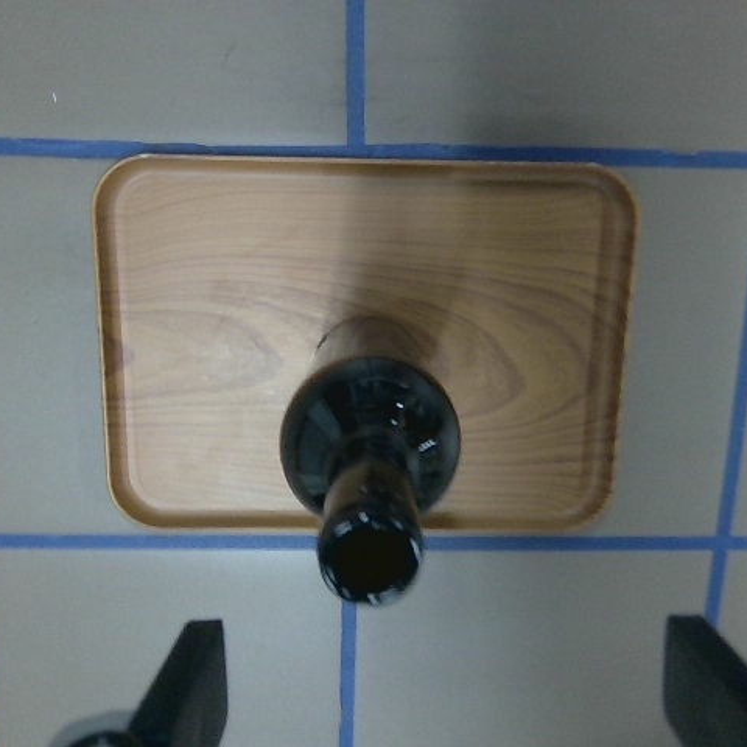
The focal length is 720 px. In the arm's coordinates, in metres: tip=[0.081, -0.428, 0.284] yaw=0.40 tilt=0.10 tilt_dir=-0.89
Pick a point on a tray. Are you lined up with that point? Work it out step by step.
Tray: at (232, 260)
Where the gripper would land: (423, 549)
Offset right in the picture ≈ -0.092 m
Offset up in the picture ≈ 0.072 m
Picture right, in the arm's axes = (cos(yaw), sin(yaw)) = (cos(0.40), sin(0.40)) = (0.921, 0.389)
Picture up, in the arm's axes = (-sin(yaw), cos(yaw)) = (-0.389, 0.921)
Move = offset right * picture right + offset up * picture up = -0.092 * (0.921, 0.389) + 0.072 * (-0.389, 0.921) = (-0.113, 0.031) m
Goal = tip + move = (0.081, -0.428) + (-0.113, 0.031) = (-0.032, -0.397) m
Length of the move = sqrt((-0.113)^2 + 0.031^2) = 0.117 m
Lined up (within 0.02 m)? 0.117 >= 0.02, so no
